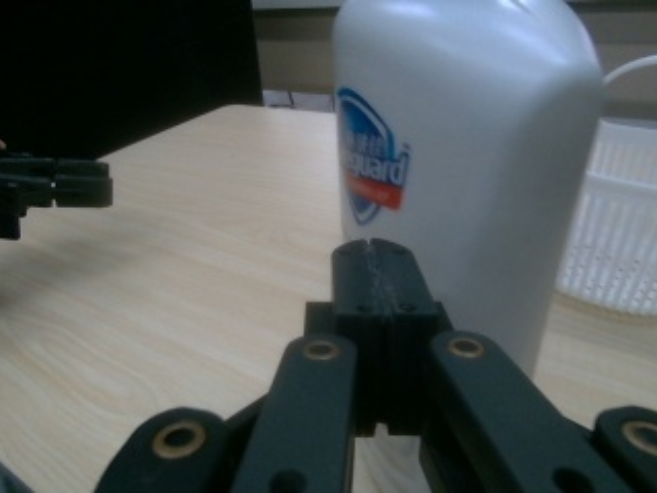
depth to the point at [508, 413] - 6 cm.
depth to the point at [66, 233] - 45 cm.
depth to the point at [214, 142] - 65 cm.
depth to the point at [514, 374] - 6 cm.
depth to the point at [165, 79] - 145 cm.
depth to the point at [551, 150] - 11 cm.
